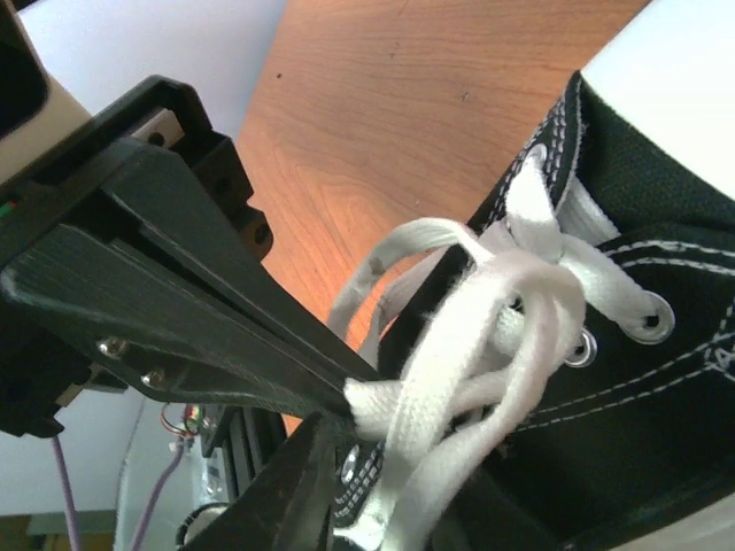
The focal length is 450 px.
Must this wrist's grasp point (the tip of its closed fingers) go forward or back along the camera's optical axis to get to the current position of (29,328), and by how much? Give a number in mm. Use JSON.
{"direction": "forward", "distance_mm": 18}

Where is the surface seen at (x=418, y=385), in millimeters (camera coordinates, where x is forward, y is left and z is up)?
(80, -9, -20)

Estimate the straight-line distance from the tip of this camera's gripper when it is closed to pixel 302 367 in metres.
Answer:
0.021

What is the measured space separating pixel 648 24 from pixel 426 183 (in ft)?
0.401

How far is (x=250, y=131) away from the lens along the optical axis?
1.794ft

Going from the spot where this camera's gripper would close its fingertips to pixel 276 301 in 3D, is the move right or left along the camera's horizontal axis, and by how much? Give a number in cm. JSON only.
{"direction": "left", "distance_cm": 2.2}

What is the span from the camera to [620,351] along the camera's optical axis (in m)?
0.082

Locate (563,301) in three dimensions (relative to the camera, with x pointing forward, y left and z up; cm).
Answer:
(8.6, -3.7, -0.5)

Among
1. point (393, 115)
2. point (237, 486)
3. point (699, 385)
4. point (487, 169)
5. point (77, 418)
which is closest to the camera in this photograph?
point (699, 385)

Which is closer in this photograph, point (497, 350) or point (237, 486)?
point (497, 350)

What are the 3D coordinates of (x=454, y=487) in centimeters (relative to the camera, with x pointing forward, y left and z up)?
(6.0, -1.2, -2.9)

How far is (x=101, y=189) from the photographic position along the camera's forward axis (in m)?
0.106

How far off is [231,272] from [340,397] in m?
0.037

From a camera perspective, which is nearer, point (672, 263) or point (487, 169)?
point (672, 263)

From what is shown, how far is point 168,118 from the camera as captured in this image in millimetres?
132

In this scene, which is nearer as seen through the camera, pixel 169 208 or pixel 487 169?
pixel 169 208

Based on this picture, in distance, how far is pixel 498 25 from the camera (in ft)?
0.608

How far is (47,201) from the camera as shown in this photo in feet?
0.346

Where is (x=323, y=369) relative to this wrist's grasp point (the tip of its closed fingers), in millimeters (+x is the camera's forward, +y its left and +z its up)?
(4, 11, 13)

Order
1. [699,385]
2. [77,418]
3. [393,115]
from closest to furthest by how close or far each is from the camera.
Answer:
[699,385]
[393,115]
[77,418]

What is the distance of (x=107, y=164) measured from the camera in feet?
0.363

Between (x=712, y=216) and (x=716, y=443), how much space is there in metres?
0.036

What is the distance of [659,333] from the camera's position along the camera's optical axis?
0.249ft

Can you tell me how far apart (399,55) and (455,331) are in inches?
8.72

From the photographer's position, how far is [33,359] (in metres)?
0.128

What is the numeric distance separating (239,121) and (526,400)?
64.9cm

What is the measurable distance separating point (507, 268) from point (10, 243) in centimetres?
10.6
